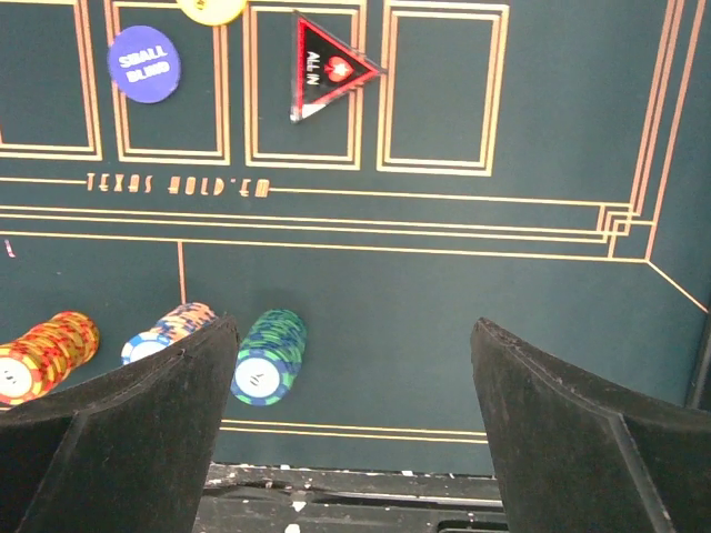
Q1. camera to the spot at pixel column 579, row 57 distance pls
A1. approx. 28.4 cm

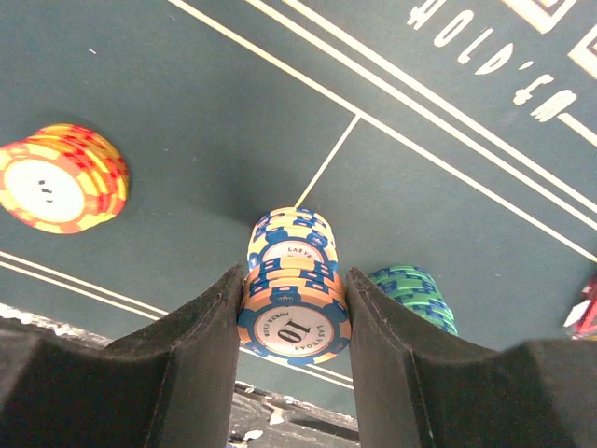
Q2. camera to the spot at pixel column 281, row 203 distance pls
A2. approx. 16.6 cm

